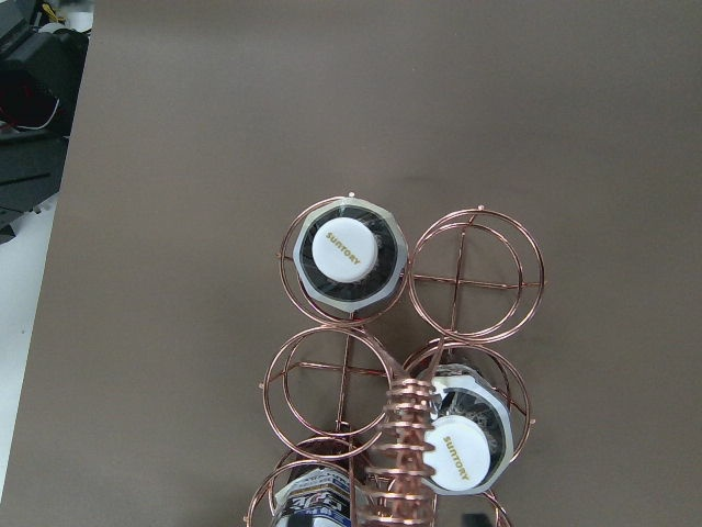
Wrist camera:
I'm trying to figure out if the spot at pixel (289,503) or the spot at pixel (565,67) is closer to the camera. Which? It looks like the spot at pixel (289,503) is nearer.
